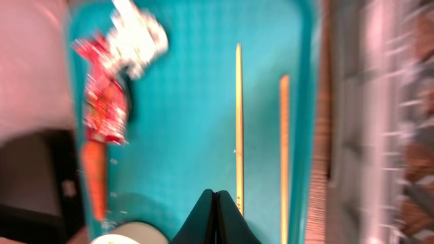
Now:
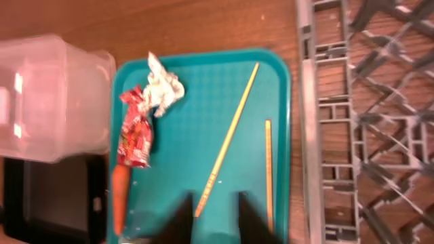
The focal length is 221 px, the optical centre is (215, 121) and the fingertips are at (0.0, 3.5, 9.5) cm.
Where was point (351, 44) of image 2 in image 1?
out of view
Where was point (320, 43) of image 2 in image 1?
out of view
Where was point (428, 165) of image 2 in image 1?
out of view
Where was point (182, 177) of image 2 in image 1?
[173, 152]
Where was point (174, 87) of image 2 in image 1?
[153, 34]
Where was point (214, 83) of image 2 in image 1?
[209, 26]
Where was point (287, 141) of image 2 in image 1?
[311, 103]
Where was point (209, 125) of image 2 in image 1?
[205, 84]
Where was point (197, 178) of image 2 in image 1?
[192, 152]
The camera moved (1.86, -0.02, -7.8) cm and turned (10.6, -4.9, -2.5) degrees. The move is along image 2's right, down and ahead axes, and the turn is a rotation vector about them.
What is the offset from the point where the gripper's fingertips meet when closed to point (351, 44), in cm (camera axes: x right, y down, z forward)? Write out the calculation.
Same point in image 1: out of view, so can't triangulate
Estimated depth: about 25.6 cm
Right of the camera: about 16.0 cm
Down from the camera: about -9.0 cm
From the fingertips = (right, down, depth) - fingertips = (16.0, -9.0, 25.6) - (0.0, 3.5, 9.5) = (16.0, -12.5, 16.1) cm
Is that point where the fingertips would close? no
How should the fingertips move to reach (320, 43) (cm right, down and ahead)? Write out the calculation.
Same point in image 1: out of view, so can't triangulate
Estimated depth: about 27.3 cm
Right of the camera: about 13.2 cm
Down from the camera: about -9.7 cm
From the fingertips = (right, down, depth) - fingertips = (13.2, -9.7, 27.3) - (0.0, 3.5, 9.5) = (13.2, -13.2, 17.8) cm
Is that point where the fingertips would close? no
